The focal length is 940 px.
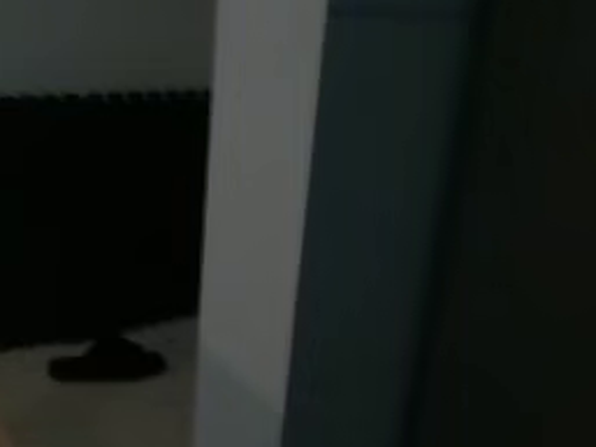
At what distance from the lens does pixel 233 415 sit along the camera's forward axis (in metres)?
0.81

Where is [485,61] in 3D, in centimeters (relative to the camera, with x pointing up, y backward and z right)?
(11.9, -72.1, 13.6)

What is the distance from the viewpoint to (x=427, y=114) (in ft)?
2.44

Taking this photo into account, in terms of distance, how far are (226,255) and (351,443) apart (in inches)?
7.62

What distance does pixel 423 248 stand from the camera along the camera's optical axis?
0.78 metres

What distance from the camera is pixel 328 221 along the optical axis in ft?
2.35

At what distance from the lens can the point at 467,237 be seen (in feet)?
2.44

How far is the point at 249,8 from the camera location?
73.6cm

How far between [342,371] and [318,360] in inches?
1.12

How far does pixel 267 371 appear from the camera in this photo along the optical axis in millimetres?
762

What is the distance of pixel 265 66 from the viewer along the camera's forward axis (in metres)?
0.72

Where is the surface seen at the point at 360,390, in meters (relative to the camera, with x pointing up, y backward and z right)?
(-0.141, -0.784, 0.051)

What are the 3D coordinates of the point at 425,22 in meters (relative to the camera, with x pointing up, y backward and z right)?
(0.148, -0.718, 0.092)

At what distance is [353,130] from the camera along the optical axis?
70.6 cm
